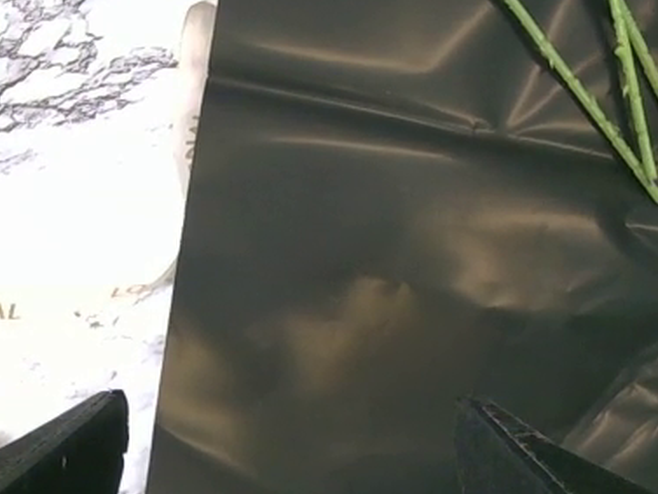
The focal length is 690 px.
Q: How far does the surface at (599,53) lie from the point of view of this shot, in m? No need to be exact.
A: 0.34 metres
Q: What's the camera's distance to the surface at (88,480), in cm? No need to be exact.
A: 12 centimetres
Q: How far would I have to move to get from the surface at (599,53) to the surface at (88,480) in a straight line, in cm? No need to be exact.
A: 31 centimetres
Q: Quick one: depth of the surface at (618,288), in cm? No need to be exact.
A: 34 centimetres
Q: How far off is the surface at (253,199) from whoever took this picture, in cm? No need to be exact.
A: 34 centimetres
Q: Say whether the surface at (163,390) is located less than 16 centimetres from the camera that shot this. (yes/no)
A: no
